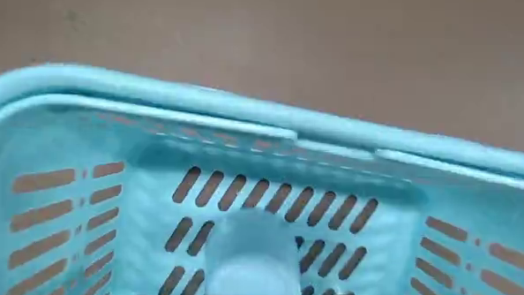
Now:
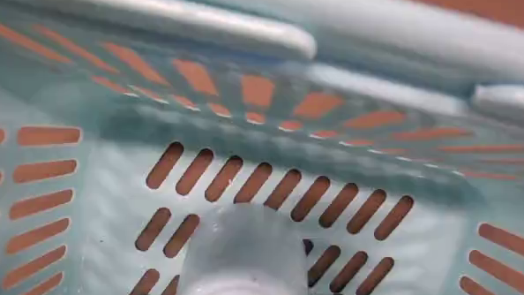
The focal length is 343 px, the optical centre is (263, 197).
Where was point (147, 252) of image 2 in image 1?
[175, 252]
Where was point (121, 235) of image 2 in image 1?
[153, 240]
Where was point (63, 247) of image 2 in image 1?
[111, 252]
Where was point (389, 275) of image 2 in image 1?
[363, 260]
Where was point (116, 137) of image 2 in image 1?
[148, 165]
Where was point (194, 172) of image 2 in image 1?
[209, 189]
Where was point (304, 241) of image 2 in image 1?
[296, 238]
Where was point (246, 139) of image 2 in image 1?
[248, 161]
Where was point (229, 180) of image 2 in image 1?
[237, 193]
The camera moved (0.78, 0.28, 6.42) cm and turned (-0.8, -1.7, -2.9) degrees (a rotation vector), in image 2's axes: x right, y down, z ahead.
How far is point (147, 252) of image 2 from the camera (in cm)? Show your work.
Same point in image 1: (175, 252)
Lens distortion: small
With the camera's turn undone = (175, 252) rotated by (0.8, 1.7, 2.9) degrees = (183, 243)
Parallax in x = 183 - 147 = 36 px
Pixels from centre = 183 - 263 = -80 px
Depth = (focal length * move right - pixels from centre * move ahead) / parallax = (343 * 0.78 - (-80) * 6.42) / 36 = (267.54 - (-513.6)) / 36 = 781.14 / 36 = 21.7 cm
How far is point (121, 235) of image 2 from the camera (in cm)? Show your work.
Same point in image 1: (153, 240)
Lens distortion: small
With the camera's turn undone = (153, 240) rotated by (0.8, 1.7, 2.9) degrees = (162, 229)
Parallax in x = 162 - 121 = 41 px
Pixels from centre = 162 - 263 = -101 px
Depth = (focal length * move right - pixels from centre * move ahead) / parallax = (343 * 0.78 - (-101) * 6.42) / 41 = (267.54 - (-648.42)) / 41 = 915.96 / 41 = 22.3 cm
